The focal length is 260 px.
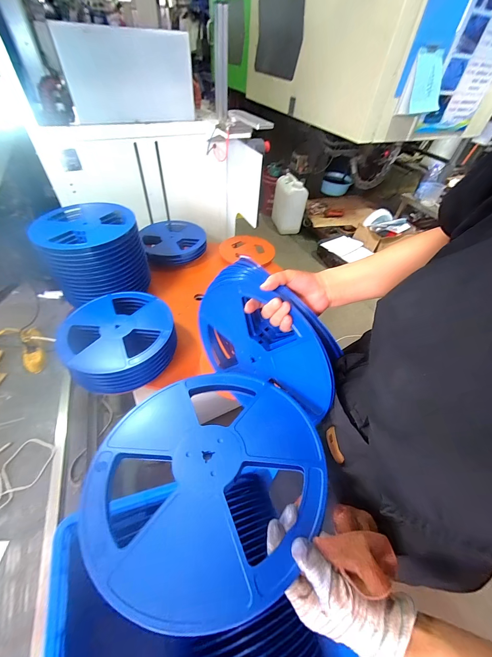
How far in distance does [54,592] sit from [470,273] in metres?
0.85

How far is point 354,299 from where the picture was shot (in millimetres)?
414

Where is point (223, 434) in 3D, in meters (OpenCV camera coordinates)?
(-0.033, 0.160, 0.396)

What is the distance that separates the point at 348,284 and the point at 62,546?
79.0 centimetres

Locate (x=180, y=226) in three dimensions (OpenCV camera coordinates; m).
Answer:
(-0.333, -0.517, 1.325)

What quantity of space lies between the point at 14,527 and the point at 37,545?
0.227 ft

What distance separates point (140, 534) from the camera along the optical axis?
29.8 cm

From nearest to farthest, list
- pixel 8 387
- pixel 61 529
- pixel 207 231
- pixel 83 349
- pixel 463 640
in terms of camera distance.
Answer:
pixel 463 640
pixel 61 529
pixel 83 349
pixel 8 387
pixel 207 231

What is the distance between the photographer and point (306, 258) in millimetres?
2273

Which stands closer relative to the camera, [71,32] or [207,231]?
[71,32]

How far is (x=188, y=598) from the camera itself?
0.26 metres

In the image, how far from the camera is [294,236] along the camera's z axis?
96.64 inches

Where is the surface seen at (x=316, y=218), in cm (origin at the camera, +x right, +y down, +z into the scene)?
(63.5, -98.4, 234.7)

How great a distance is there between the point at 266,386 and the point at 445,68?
2.33 m

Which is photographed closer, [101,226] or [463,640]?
[463,640]

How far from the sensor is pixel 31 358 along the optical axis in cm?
88.3

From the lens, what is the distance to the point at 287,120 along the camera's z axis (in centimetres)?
225.9

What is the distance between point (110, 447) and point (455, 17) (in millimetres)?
2505

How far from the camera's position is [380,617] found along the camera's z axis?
25.3 centimetres

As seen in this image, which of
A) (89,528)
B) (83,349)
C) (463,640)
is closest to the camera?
(463,640)

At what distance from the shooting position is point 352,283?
40.4cm

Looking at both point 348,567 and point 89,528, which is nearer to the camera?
point 348,567

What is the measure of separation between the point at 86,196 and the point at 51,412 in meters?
0.93
